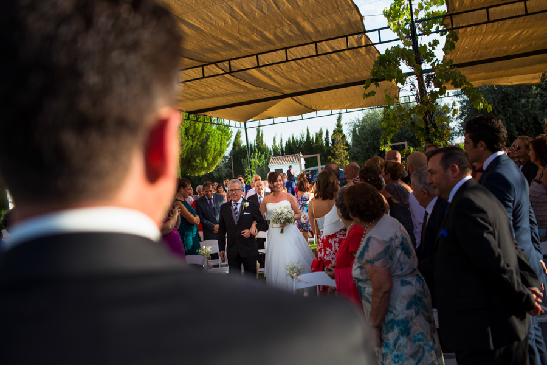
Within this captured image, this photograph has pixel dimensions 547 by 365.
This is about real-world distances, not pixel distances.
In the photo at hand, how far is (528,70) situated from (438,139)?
928cm

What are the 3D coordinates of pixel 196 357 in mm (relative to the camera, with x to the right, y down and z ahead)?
(-98, 222, 465)

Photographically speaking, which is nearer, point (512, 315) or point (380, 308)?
point (512, 315)

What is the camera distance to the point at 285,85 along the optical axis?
11.6m

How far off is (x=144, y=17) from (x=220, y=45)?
8.18 meters

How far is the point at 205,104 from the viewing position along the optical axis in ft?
41.5

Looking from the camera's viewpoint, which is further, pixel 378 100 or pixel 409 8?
pixel 378 100

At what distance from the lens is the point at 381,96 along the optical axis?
13.8 metres

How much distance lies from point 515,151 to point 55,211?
7.15 meters

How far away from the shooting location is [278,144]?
6009 centimetres

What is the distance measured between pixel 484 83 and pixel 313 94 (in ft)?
20.8

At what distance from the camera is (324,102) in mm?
14172

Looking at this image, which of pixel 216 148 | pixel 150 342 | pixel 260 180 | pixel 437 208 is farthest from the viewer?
pixel 216 148

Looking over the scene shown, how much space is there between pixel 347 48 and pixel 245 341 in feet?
30.6

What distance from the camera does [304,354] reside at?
50 centimetres

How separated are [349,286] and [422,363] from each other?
38.7 inches

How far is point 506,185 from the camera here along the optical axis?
9.49 ft

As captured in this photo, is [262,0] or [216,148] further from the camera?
[216,148]

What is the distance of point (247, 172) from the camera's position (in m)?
22.5

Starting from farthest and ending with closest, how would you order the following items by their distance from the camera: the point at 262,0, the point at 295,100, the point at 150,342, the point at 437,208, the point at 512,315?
the point at 295,100
the point at 262,0
the point at 437,208
the point at 512,315
the point at 150,342

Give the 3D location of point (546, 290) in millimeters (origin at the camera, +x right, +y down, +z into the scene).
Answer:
(2671, 1057, 3594)

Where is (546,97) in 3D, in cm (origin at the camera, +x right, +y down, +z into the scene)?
(1652, -517, 2222)

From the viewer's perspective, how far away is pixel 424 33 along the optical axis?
6.30 meters
